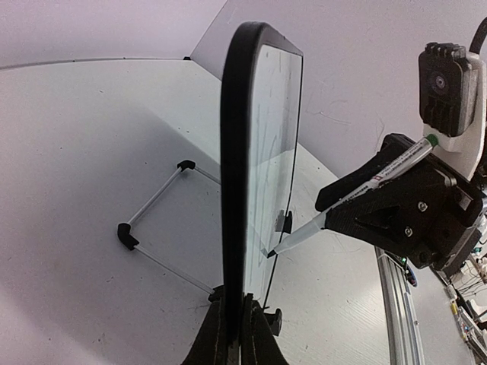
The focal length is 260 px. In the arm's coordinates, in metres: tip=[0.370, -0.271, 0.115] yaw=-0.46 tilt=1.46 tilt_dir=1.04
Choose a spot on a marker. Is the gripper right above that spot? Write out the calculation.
Marker: pixel (421, 148)
Going straight down, the gripper lands at: (152, 363)
Gap right in the image ≈ 0.080 m
Gap up in the image ≈ 0.072 m
Image right, in the arm's axes = (cos(yaw), sin(yaw)) = (cos(-0.46), sin(-0.46)) = (0.896, -0.444)
Image up, in the arm's axes = (-sin(yaw), cos(yaw)) = (0.444, 0.896)
Move = gap right × image right + gap up × image up = 0.080 × (0.896, -0.444) + 0.072 × (0.444, 0.896) = (0.104, 0.029) m
Target = tip + move = (0.370, -0.271) + (0.104, 0.029) = (0.474, -0.242) m
Length of the move = √(0.104² + 0.029²) = 0.108 m
Lined up (within 0.02 m)? 0.108 ≥ 0.02, so no
